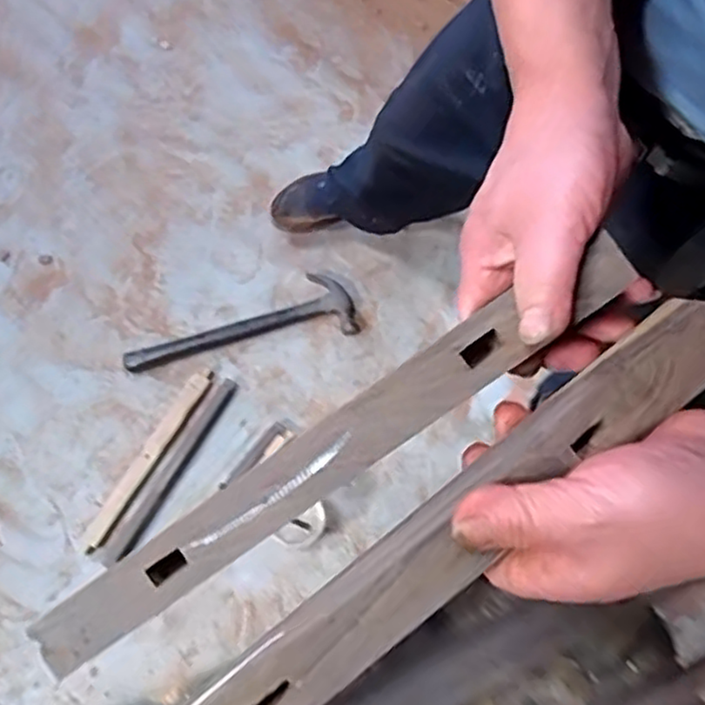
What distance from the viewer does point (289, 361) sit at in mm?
1235

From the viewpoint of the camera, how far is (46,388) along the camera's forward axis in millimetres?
1239

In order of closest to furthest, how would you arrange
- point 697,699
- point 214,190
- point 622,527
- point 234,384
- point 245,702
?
1. point 622,527
2. point 245,702
3. point 697,699
4. point 234,384
5. point 214,190

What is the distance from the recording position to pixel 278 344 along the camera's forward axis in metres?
1.246

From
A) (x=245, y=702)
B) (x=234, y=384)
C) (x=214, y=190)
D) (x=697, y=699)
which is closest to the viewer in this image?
(x=245, y=702)

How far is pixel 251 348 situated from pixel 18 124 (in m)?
0.698

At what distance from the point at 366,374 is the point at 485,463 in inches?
35.79

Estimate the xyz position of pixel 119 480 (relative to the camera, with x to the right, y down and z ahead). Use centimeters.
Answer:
(-39.1, 21.5, 116.8)

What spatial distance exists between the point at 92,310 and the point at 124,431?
0.244m

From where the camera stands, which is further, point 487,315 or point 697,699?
point 697,699

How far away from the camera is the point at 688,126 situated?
1.270 feet

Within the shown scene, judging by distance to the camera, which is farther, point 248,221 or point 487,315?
point 248,221

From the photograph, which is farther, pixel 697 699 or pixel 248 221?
pixel 248 221

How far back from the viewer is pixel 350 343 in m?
1.243

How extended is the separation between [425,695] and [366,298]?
3.032 feet

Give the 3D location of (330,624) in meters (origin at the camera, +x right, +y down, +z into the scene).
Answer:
(-0.010, 0.117, 0.300)

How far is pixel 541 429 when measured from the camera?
1.015ft

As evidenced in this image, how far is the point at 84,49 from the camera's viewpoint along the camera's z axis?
147.0 centimetres

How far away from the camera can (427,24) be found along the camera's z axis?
56.64 inches

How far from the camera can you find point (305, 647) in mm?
301

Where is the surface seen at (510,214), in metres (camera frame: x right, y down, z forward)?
(0.071, -0.062, 0.311)

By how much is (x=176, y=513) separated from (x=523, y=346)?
95.0 cm

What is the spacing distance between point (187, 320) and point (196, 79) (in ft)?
1.745
